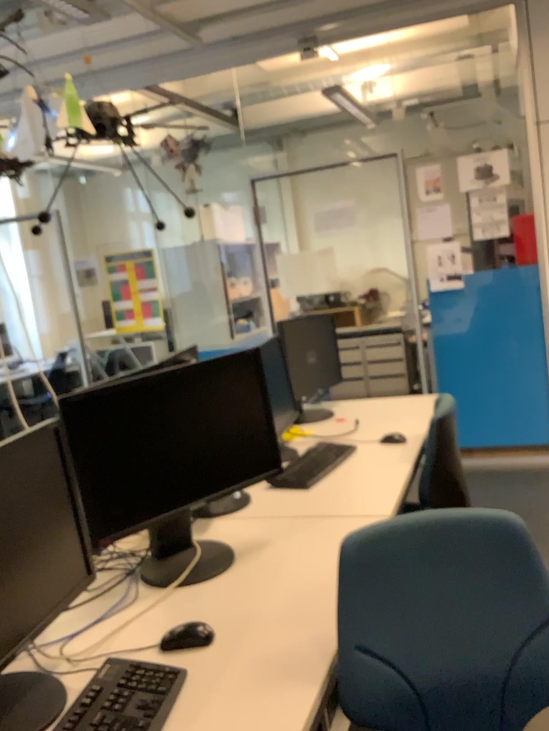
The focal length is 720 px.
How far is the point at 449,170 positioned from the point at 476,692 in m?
3.71

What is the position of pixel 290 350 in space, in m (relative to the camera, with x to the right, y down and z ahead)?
(0.07, -0.07, 3.23)

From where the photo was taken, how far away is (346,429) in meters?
2.95

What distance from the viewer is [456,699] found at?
1.31m

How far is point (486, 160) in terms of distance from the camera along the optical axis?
14.4 feet

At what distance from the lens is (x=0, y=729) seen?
1.26 meters

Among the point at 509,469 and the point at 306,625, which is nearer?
the point at 306,625

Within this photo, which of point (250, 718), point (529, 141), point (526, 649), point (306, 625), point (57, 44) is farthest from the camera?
point (529, 141)

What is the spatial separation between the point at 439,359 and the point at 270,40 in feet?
7.49

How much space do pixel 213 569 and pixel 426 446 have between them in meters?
0.97

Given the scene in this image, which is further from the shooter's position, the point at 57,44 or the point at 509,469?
the point at 509,469

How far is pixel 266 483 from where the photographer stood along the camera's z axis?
239cm

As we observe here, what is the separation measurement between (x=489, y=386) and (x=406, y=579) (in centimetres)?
350

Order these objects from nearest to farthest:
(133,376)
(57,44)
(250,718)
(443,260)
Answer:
(250,718)
(133,376)
(57,44)
(443,260)

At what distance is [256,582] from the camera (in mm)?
1720

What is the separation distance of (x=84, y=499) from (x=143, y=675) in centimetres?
45

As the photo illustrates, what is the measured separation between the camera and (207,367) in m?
1.85

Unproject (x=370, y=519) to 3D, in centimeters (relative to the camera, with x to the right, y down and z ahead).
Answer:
(27, 44, 204)

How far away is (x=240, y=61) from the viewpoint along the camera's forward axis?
15.1 feet

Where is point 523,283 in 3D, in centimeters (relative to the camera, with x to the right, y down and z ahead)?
(156, -51, 447)

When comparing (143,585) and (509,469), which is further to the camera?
(509,469)

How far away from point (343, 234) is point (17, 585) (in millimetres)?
3754

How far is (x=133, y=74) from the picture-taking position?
4713 millimetres
